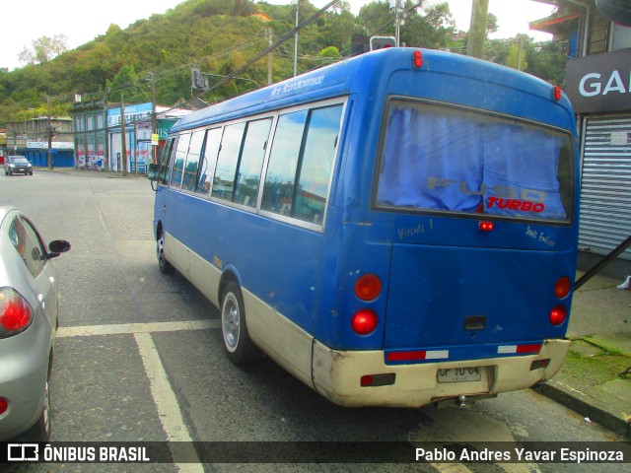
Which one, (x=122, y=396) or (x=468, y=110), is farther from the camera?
(x=122, y=396)

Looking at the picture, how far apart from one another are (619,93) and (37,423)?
28.3ft

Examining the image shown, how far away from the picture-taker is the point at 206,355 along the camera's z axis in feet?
16.0

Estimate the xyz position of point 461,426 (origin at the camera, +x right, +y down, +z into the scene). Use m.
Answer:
(1.12, 1.45, 3.79)

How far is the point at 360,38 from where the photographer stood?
26.3 feet

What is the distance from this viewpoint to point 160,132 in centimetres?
5003

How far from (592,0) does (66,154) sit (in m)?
84.6

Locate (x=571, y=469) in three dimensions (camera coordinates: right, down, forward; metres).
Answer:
(1.73, 1.57, 3.36)

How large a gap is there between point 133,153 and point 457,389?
55099 mm

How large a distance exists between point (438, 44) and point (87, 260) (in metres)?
34.4

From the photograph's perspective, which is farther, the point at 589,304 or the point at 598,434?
the point at 589,304

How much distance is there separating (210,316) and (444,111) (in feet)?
13.3

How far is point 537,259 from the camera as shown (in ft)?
11.5

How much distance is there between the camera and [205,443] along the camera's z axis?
3.30m

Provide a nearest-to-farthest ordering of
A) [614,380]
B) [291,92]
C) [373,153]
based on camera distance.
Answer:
[373,153]
[291,92]
[614,380]

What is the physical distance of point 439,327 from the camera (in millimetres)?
3193

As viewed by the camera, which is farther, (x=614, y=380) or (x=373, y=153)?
(x=614, y=380)

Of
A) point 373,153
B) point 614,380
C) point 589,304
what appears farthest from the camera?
point 589,304

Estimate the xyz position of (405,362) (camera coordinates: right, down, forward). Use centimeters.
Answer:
(56, 78, 311)

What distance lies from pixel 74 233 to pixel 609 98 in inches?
458

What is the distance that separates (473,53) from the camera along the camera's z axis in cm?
668

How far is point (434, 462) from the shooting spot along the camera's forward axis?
10.7ft

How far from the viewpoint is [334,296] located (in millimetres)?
2943
